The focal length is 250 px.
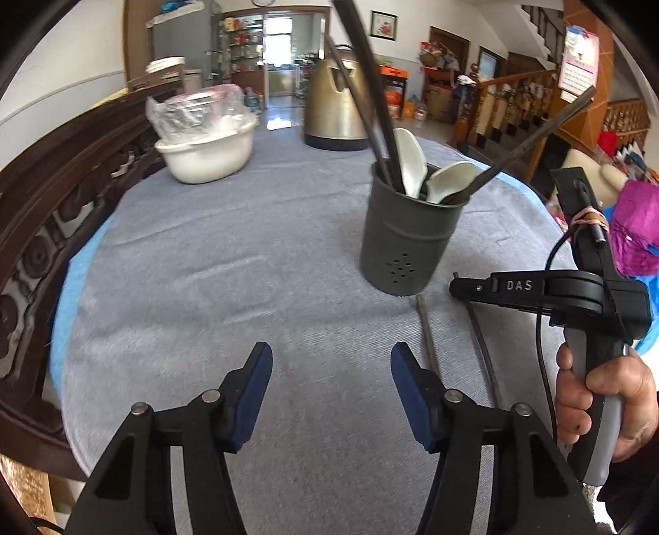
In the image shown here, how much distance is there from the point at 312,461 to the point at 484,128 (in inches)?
137.85

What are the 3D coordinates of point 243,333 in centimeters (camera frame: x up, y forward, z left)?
(-4.0, 19.1, 6.8)

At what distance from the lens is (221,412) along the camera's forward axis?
0.223 feet

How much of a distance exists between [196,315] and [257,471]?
13.6 cm

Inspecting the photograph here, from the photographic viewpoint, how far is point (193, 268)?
233 mm

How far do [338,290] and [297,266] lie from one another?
47 millimetres

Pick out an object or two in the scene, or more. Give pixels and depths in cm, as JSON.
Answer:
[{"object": "brass-coloured kettle", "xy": [334, 107], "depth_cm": 39.4}, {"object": "brown chopstick", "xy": [486, 358], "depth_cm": 18.2}, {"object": "dark grey utensil holder", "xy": [408, 243], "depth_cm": 18.0}, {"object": "white bowl", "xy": [206, 152], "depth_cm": 31.3}]

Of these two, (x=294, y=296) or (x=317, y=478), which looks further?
(x=294, y=296)

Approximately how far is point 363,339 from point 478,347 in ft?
0.342

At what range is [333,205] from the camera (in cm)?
31.4

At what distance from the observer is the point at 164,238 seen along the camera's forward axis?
0.864ft

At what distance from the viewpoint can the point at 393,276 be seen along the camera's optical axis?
0.683 feet

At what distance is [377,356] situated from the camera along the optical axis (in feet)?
0.602

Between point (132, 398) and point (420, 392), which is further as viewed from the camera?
point (132, 398)

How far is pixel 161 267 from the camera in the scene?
0.232 m

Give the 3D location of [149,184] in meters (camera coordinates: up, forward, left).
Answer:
(0.188, 0.365, 0.340)

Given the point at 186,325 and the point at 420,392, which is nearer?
the point at 420,392

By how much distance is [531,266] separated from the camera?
0.873ft
